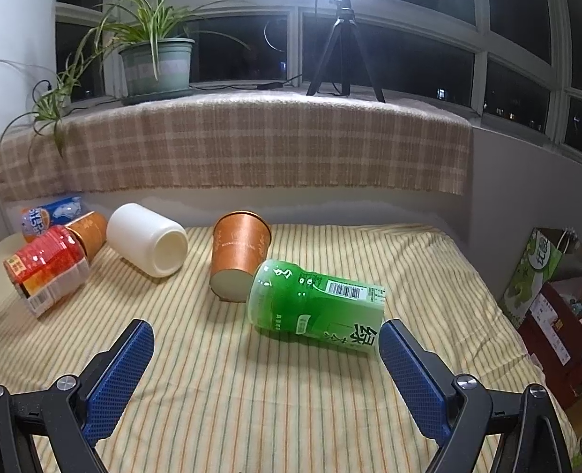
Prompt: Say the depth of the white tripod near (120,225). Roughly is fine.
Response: white tripod not found

Prompt: Which lies at a shorter distance from the camera: the tripod or the surface at (336,367)?
Response: the surface at (336,367)

Prompt: Give a pixel on a plaid-covered ledge, and its distance along the optical axis in cm.
Response: (225,150), 39 cm

